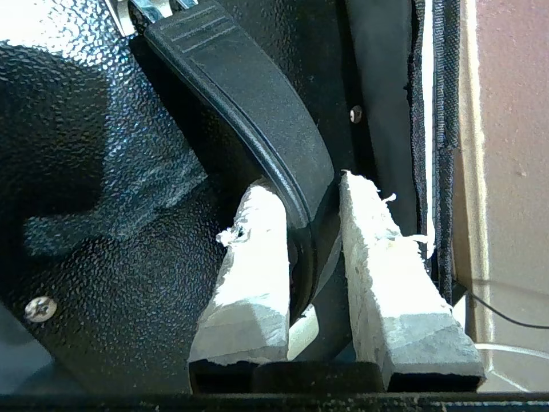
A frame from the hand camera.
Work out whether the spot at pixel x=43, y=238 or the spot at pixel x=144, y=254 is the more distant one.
The spot at pixel x=144, y=254
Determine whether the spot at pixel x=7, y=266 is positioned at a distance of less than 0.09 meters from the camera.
No
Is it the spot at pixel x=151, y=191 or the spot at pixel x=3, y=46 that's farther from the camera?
The spot at pixel x=151, y=191
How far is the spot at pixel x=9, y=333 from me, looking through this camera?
0.123 meters
